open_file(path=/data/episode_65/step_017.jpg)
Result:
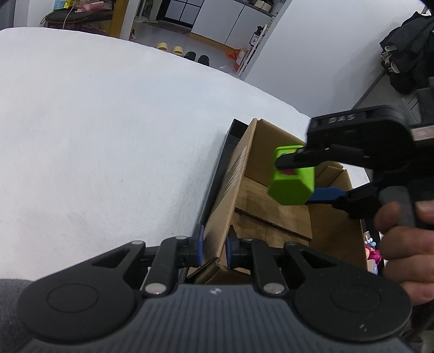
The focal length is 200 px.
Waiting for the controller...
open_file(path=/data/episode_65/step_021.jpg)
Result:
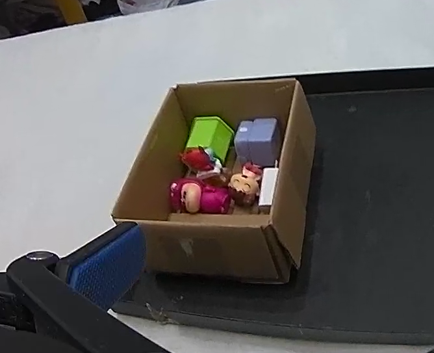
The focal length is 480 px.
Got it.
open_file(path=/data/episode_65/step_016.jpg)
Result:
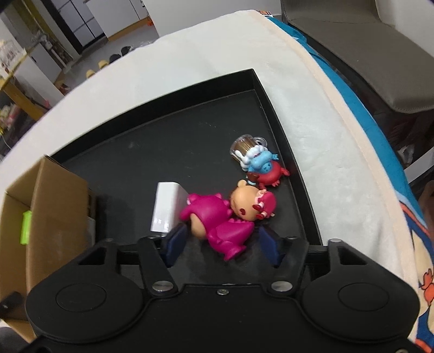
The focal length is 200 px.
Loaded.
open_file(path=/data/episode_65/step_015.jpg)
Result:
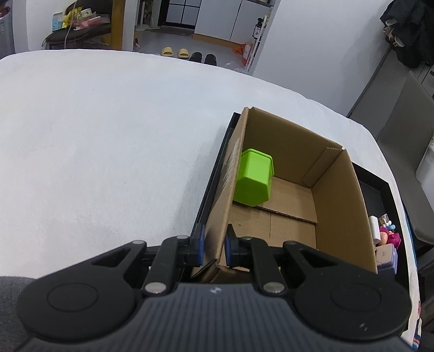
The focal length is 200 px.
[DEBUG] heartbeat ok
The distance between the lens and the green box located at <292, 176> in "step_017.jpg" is 17.6 cm.
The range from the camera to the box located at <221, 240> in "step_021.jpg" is 39.1 cm.
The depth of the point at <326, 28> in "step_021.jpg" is 69.4 cm.
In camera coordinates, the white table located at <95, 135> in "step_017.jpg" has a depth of 23.8 cm.
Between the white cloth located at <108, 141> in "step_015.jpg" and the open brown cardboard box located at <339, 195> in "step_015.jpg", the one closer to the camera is the open brown cardboard box.
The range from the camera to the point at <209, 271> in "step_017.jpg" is 11.9 cm.
